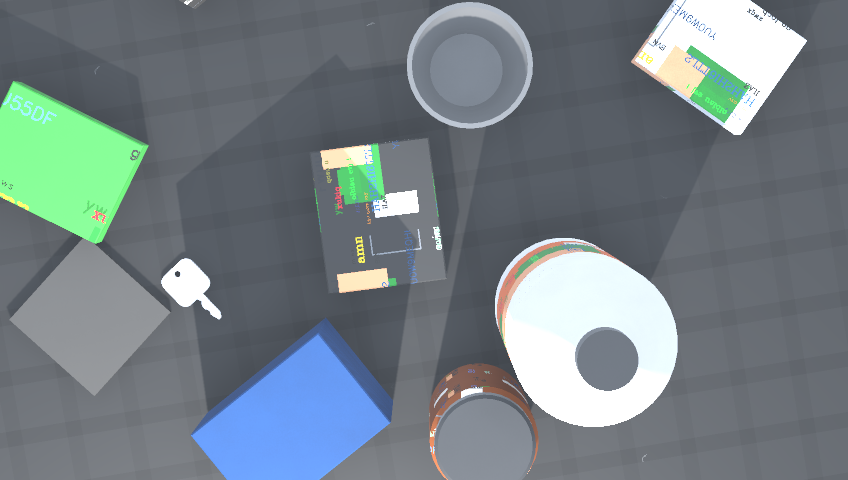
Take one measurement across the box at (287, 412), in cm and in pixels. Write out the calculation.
Physical span ≈ 7.3 cm
Edges: (256, 373), (332, 468)
Apparent span = √((332 - 256)² + (468 - 373)²) = 122 px
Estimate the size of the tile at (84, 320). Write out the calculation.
Physical span ≈ 7.3 cm
Edges: (52, 357), (128, 272)
Apparent span = √((128 - 52)² + (357 - 272)²) = 114 px
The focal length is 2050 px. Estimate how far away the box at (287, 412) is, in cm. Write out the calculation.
Depth = focal length · physical span / apparent span = 2050 · 7.3 / 122 = 122.7 cm
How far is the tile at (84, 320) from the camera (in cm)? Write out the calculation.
Depth = focal length · physical span / apparent span = 2050 · 7.3 / 114 = 131.3 cm
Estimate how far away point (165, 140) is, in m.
1.305
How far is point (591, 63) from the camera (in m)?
1.303
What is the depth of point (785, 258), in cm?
131.0
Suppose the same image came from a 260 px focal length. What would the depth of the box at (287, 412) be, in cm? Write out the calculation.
Depth = focal length · physical span / apparent span = 260 · 7.3 / 122 = 15.6 cm
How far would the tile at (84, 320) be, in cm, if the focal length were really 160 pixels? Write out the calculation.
Depth = focal length · physical span / apparent span = 160 · 7.3 / 114 = 10.2 cm
